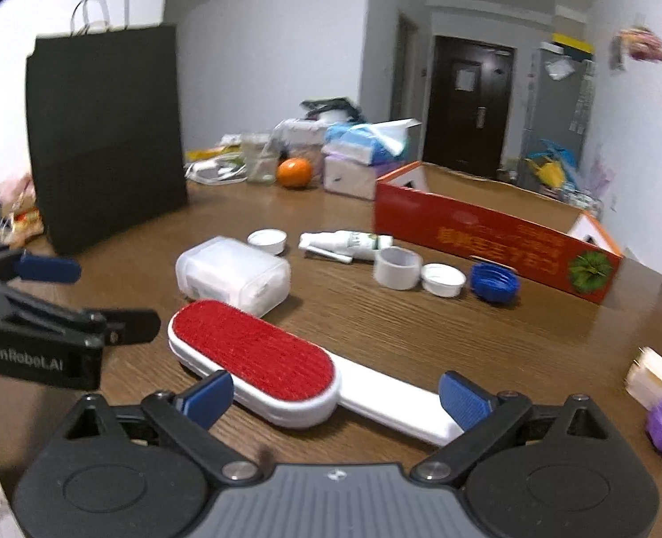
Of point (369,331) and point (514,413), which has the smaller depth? Point (514,413)
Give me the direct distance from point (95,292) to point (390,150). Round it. Around 19 in
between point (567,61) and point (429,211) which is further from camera Point (567,61)
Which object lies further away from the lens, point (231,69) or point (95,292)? Point (231,69)
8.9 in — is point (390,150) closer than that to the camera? No
